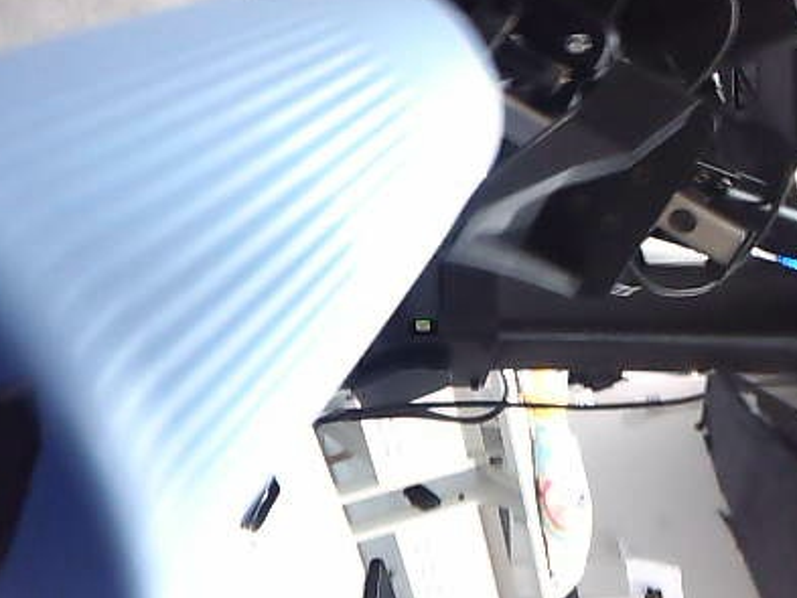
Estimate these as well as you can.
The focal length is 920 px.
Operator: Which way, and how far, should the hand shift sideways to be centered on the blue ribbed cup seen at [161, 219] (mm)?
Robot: left: 27mm
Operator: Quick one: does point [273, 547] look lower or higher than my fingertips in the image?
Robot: lower
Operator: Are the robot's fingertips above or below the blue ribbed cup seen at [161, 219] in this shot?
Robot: below
